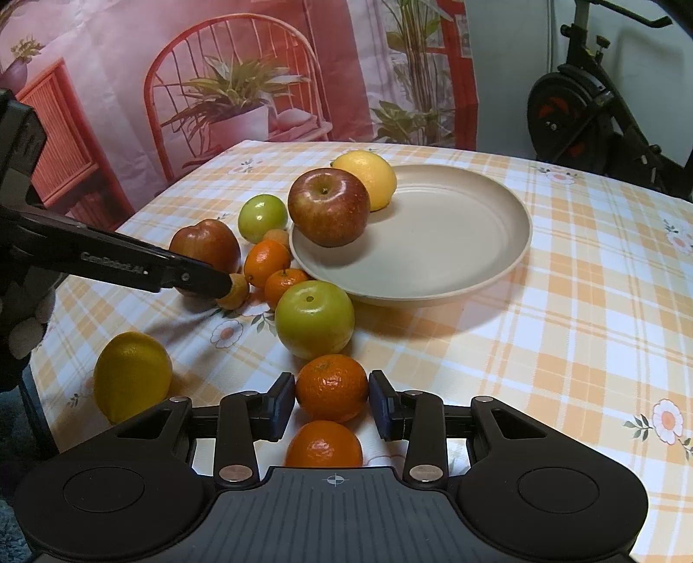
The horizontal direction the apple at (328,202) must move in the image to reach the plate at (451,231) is right.
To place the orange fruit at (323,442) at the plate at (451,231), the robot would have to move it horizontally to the right in the image.
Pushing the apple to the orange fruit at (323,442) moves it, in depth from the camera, closer
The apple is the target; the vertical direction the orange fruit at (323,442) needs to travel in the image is up.
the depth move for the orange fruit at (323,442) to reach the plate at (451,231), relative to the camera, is farther
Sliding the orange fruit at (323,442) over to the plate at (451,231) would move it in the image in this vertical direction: up.
